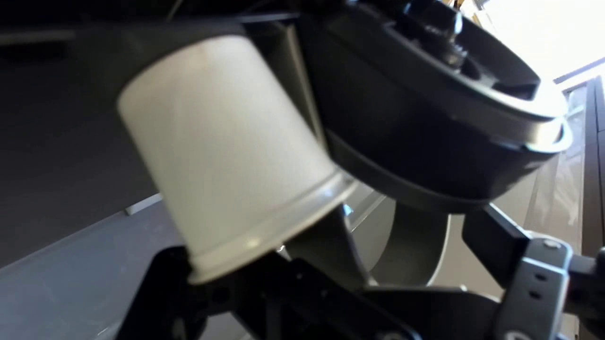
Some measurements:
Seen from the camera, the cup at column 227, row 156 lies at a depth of 7 cm.
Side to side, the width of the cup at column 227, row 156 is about 4 cm.
